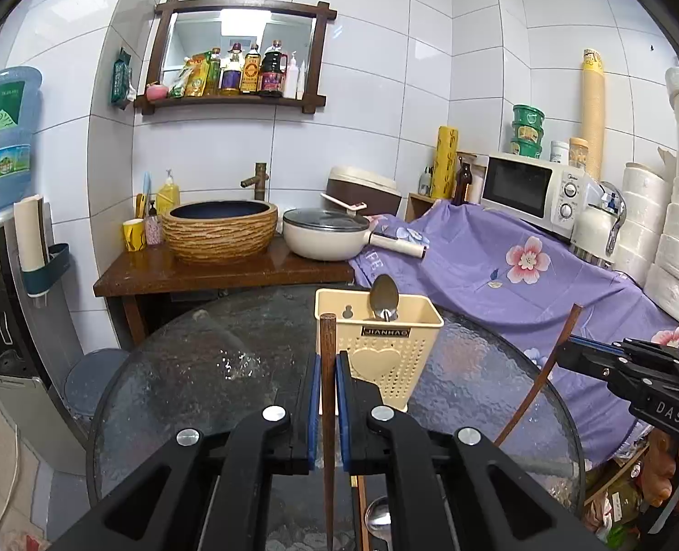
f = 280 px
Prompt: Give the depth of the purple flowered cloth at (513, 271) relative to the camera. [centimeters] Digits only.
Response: 79.0

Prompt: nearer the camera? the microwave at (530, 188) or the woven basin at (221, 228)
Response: woven basin

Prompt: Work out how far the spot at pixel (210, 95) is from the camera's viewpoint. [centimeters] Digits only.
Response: 78.8

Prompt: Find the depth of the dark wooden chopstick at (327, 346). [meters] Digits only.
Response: 0.119

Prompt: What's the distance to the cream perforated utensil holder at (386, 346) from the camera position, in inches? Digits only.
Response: 11.8

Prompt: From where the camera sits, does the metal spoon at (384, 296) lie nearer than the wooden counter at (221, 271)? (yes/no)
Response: Yes.

